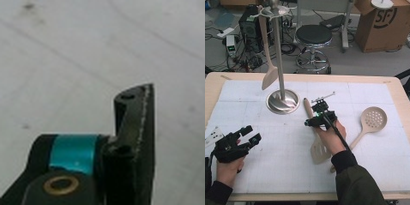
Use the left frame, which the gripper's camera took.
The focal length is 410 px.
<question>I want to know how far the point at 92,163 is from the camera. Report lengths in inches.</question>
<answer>Around 3.3 inches</answer>
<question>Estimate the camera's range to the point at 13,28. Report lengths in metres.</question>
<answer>Around 0.180 metres</answer>
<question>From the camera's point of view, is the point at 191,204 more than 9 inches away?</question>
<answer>No</answer>
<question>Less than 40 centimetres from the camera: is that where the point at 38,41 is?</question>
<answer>Yes</answer>
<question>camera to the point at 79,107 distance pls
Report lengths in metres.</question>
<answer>Around 0.160 metres</answer>
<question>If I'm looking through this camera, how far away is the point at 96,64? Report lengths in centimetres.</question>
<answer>Around 16.3 centimetres</answer>
